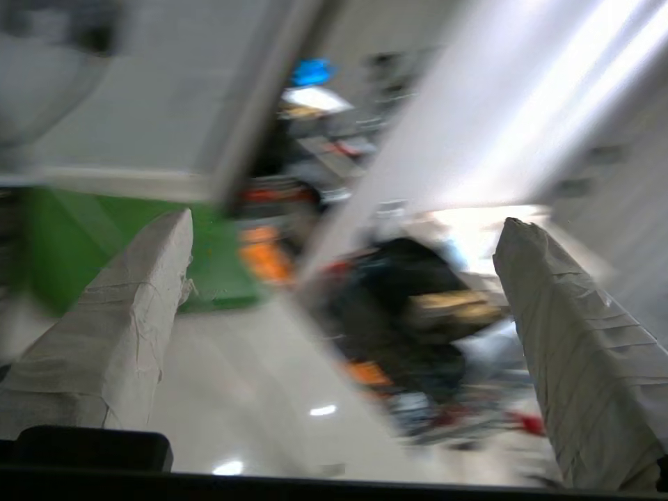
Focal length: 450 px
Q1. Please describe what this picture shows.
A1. A motion-blurred, tilted view past two pale wrapped gripper fingers shows a shiny light floor, a green surface on the left, and a jumble of dark, orange and tan items in the middle.

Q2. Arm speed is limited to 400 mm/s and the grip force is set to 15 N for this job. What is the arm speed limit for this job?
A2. 400 mm/s

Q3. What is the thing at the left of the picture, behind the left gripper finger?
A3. It is a blurry green surface, like a panel or mat.

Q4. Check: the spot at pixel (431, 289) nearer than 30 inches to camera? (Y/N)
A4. N

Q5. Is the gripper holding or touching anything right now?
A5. No, nothing is held between the two gripper fingers.

